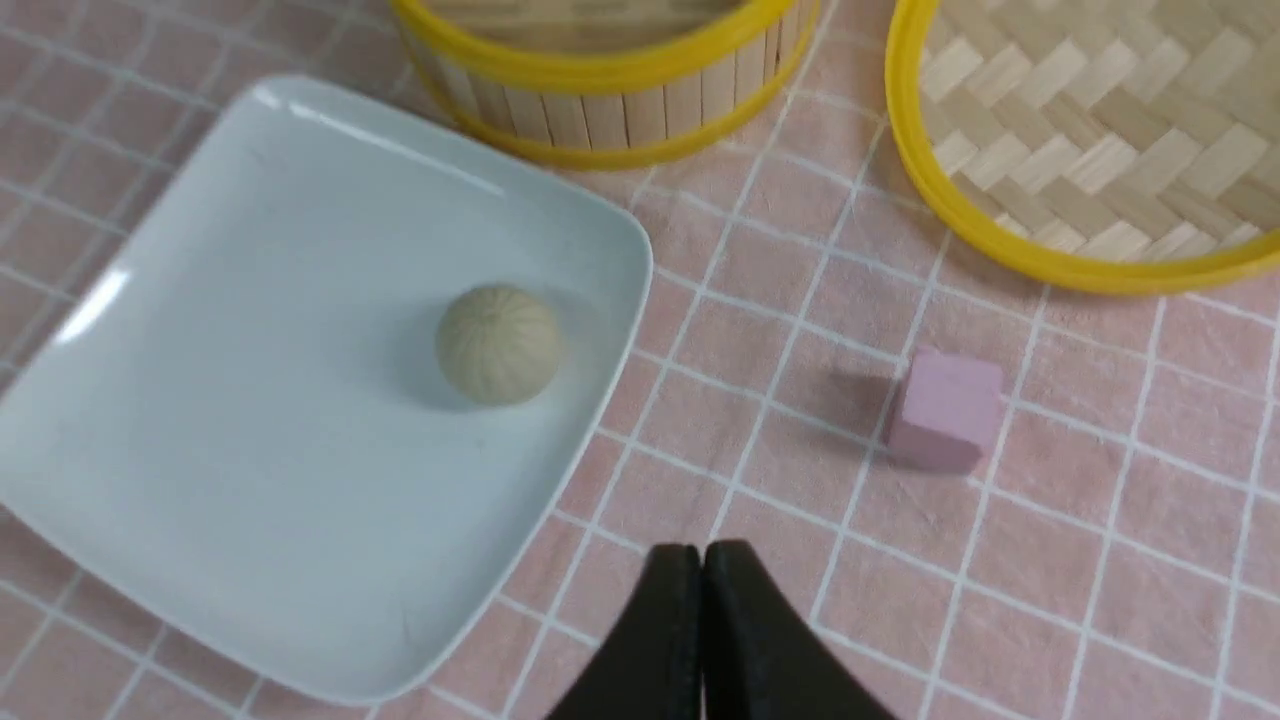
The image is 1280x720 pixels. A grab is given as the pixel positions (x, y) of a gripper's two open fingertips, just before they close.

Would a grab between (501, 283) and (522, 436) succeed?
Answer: Yes

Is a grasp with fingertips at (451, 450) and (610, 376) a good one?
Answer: No

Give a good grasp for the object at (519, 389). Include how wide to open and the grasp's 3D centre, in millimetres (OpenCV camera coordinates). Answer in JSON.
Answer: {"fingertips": [[426, 395], [581, 322]], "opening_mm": 74, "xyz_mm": [-67, -8, 397]}

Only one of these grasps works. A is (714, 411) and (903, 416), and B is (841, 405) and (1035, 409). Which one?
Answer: B

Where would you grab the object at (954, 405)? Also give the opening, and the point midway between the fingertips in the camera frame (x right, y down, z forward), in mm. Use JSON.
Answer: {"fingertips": [[870, 401], [1008, 439]], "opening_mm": 58, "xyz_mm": [117, 18, 381]}

